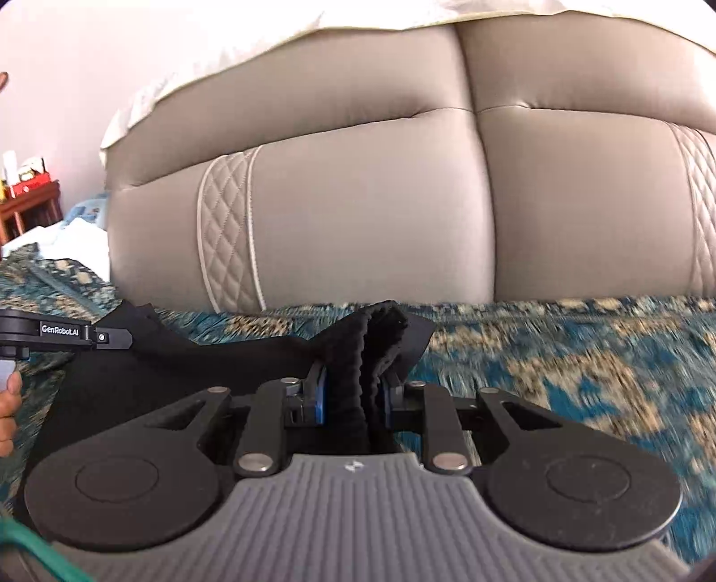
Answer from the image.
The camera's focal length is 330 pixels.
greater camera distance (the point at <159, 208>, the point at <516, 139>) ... point at <159, 208>
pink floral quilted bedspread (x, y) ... Pink floral quilted bedspread not visible.
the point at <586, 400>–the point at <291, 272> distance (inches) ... 13.6
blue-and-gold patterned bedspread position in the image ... <559, 359>
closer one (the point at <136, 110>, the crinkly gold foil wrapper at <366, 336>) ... Not in the image.
